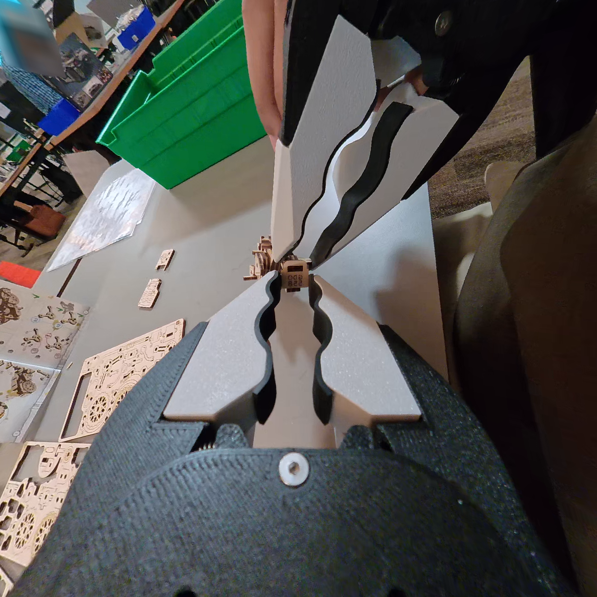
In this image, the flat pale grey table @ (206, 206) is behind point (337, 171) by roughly 18 cm.
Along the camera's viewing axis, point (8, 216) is 316 cm out.
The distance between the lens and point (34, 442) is 28 cm.
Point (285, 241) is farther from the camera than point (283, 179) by 2 cm.
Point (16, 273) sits 229 cm from the camera.
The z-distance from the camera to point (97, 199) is 58 cm.
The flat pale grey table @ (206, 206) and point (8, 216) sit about 461 cm from each other.
